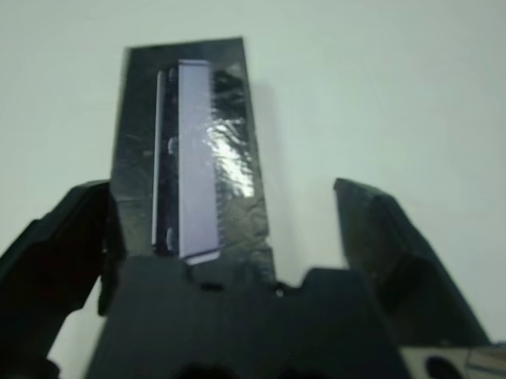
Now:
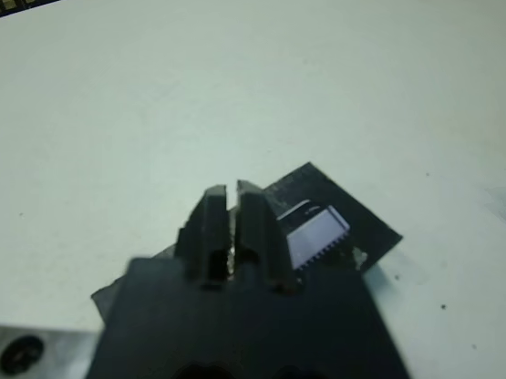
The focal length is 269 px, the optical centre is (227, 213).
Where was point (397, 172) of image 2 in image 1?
out of view
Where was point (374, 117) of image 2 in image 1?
out of view
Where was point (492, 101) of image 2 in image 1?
out of view
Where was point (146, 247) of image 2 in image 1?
out of view
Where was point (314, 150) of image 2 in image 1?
out of view
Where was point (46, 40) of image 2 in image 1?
out of view
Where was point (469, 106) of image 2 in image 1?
out of view
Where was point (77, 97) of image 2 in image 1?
out of view
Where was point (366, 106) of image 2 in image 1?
out of view
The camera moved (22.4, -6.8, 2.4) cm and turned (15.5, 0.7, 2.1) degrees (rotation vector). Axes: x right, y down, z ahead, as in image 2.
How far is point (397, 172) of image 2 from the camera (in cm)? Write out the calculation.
Same point in image 1: out of view, so can't triangulate
Depth ≈ 14.7 cm
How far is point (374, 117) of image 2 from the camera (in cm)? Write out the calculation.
Same point in image 1: out of view, so can't triangulate
Depth ≈ 17.5 cm
